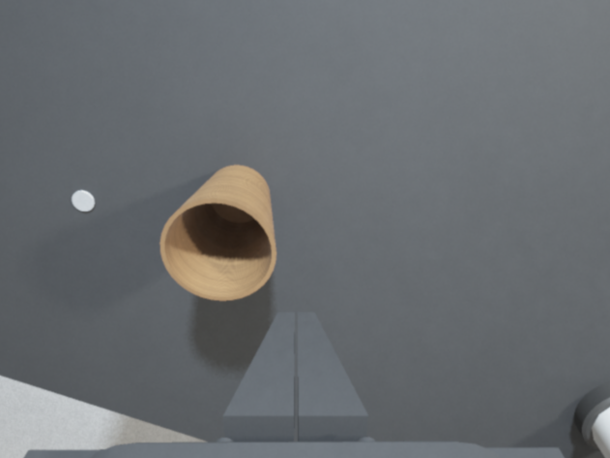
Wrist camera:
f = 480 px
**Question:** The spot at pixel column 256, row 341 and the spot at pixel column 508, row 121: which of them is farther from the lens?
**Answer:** The spot at pixel column 256, row 341

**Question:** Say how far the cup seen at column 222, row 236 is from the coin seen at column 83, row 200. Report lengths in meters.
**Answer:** Roughly 0.127 m

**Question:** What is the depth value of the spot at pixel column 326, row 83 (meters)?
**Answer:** Roughly 0.365 m

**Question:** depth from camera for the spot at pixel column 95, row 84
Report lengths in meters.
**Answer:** Roughly 0.367 m

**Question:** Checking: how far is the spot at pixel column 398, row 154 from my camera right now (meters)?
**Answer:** Roughly 0.389 m

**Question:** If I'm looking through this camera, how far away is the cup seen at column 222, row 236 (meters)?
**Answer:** Roughly 0.391 m

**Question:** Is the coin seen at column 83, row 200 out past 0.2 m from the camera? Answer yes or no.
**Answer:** Yes

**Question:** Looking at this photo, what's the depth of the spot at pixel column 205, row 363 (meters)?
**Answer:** Roughly 0.488 m

